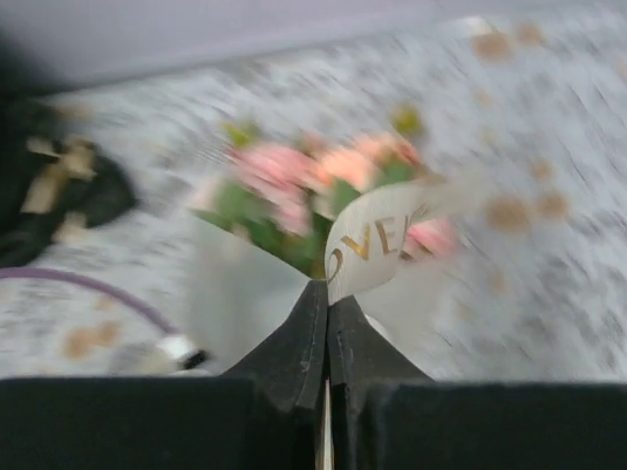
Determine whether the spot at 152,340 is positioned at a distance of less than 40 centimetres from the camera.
No.
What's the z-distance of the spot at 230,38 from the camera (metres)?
0.662 metres.
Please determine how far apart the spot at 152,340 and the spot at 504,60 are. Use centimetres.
48.6 centimetres.
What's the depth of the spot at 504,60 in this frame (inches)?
20.8 inches.
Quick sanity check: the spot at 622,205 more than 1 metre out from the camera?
No.
